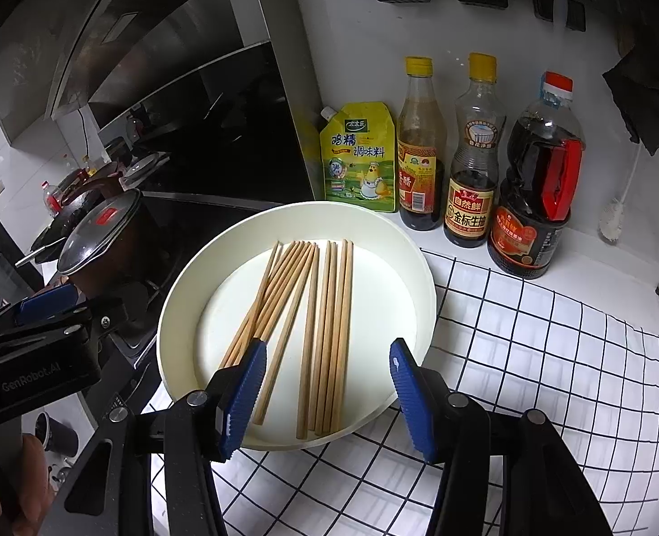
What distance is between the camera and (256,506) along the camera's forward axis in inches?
7.22

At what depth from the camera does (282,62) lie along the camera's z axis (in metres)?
0.29

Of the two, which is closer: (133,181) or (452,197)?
(452,197)

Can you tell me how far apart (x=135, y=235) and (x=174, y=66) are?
1.026 ft

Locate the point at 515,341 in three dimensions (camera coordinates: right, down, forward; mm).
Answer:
(209, 80, 250)

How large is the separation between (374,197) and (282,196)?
0.16 meters

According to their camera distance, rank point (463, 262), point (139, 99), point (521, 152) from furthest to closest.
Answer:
point (139, 99) → point (463, 262) → point (521, 152)

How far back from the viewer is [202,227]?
52.1 centimetres

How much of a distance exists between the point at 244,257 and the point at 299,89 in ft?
0.83

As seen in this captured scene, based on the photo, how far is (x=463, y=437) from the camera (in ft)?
0.19

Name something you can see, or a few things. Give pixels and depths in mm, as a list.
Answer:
- yellow seasoning pouch (360,159): 407 mm
- wooden chopsticks (322,326): 284 mm
- black grid (529,358): 234 mm
- yellow-capped vinegar bottle (419,155): 301 mm
- large dark soy sauce jug (536,186): 234 mm
- round cream tray (178,299): 294 mm

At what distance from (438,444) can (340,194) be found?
424 mm

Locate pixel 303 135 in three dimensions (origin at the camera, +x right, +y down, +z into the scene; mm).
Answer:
(-37, -196, 376)

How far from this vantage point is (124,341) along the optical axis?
1.132 ft

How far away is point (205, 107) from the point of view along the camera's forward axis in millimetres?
388

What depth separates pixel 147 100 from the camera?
1.402ft

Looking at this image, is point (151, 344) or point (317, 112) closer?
point (151, 344)

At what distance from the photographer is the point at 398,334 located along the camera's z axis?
0.879ft
